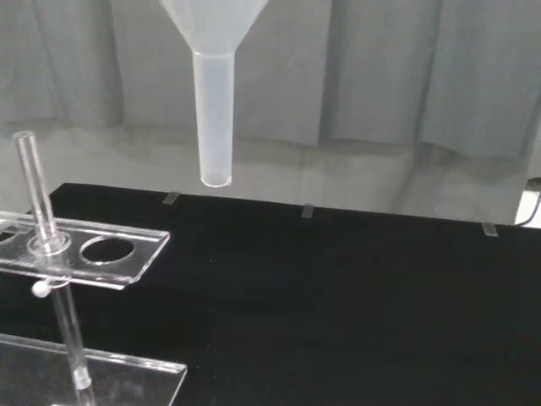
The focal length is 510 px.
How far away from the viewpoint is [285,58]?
2.664 feet

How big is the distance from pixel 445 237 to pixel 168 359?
1.571 ft

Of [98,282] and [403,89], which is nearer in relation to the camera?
[98,282]

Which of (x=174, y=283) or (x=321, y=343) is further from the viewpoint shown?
(x=174, y=283)

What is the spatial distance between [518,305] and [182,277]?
1.483 ft

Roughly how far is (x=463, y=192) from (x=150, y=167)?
1.949 ft

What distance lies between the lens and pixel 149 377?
55.7 centimetres

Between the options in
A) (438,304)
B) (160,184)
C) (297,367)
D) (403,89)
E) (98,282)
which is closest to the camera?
(98,282)

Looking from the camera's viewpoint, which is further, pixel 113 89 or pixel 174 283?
pixel 113 89

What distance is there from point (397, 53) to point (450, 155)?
0.221 m

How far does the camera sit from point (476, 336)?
0.632 meters

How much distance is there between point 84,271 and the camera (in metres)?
0.421

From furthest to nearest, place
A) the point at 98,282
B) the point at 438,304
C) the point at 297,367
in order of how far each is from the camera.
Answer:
the point at 438,304 > the point at 297,367 > the point at 98,282

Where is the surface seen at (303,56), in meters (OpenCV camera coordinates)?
(0.047, -0.230, 0.805)

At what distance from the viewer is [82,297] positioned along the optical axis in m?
0.677

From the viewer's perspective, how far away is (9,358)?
0.577m

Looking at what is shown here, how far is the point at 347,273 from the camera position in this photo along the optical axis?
73.7 cm

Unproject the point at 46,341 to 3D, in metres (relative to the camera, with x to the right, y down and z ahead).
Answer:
(-0.262, 0.160, 0.605)

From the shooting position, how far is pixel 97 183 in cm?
105.1

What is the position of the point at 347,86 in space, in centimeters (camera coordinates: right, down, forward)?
(12.0, -19.0, 83.6)

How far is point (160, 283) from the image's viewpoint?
70.6 centimetres

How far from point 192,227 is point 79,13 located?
386 millimetres

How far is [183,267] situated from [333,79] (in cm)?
38.0
